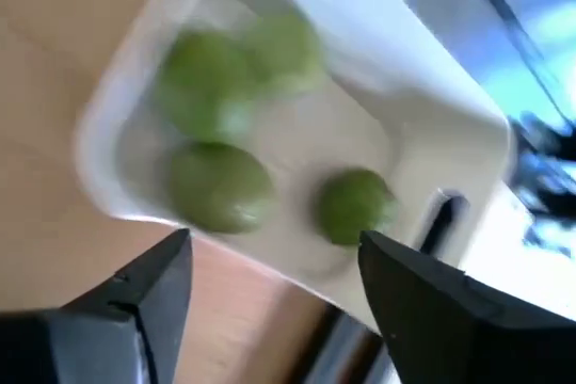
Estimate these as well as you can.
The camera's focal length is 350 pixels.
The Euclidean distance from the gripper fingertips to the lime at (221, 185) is 7cm.
